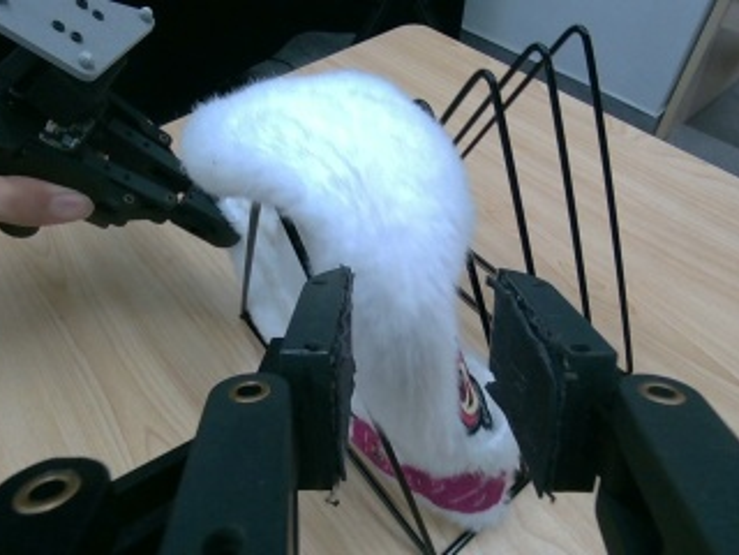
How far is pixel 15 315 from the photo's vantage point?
345mm

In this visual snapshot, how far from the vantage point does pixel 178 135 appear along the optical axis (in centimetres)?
46.8

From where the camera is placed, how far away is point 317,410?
0.244 feet

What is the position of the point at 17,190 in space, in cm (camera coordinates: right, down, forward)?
(-16.1, -4.0, 23.2)

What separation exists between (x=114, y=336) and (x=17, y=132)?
5.80 inches

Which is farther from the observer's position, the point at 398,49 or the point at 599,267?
the point at 398,49

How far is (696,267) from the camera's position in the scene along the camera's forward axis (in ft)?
1.149

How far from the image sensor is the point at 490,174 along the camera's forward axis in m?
0.420

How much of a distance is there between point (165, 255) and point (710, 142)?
1.535 meters

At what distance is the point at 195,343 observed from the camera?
0.325 meters

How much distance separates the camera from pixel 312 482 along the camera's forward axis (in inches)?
3.08

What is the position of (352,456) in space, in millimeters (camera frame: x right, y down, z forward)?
(-9, 98, 274)

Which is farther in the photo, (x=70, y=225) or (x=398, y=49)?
(x=398, y=49)

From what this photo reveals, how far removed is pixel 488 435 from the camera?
8.00 inches

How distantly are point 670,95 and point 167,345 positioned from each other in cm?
144.4

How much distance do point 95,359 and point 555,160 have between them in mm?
383

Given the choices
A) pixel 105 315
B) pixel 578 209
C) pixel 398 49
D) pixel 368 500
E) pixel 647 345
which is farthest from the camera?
pixel 398 49
